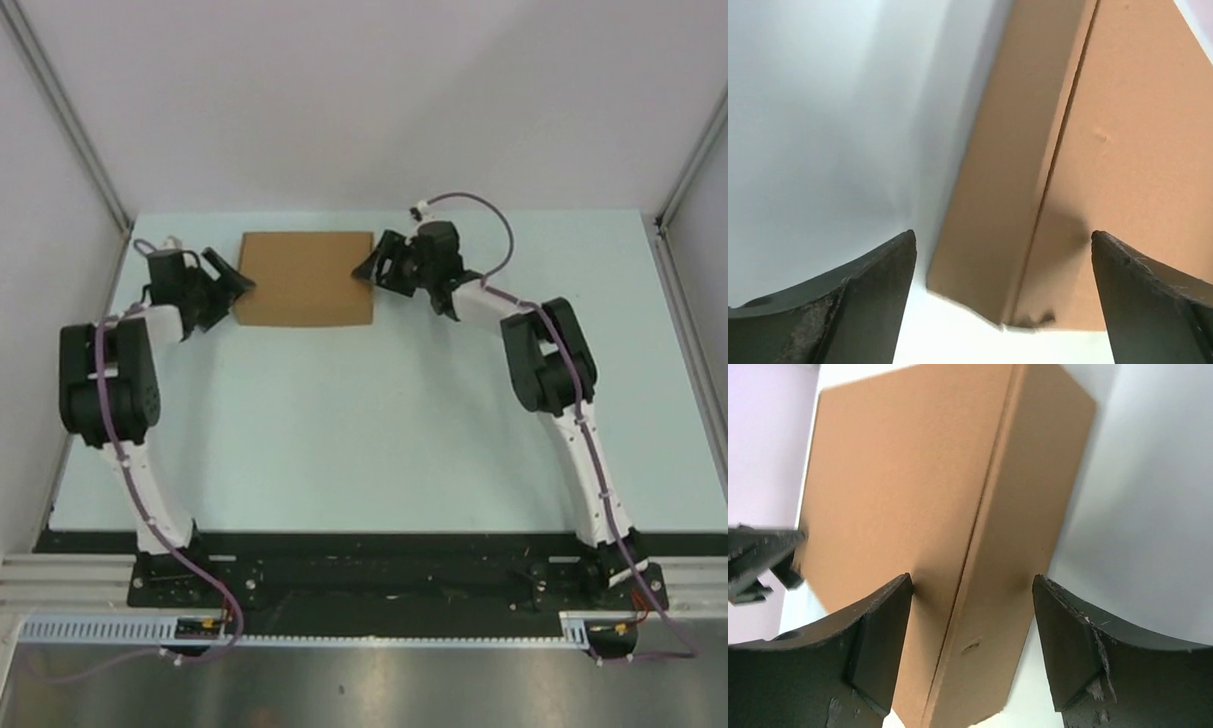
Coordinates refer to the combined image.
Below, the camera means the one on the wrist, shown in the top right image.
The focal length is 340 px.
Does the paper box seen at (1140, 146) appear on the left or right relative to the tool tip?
From what I can see, right.
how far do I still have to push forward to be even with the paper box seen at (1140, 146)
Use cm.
The paper box seen at (1140, 146) is 4.2 cm ahead.
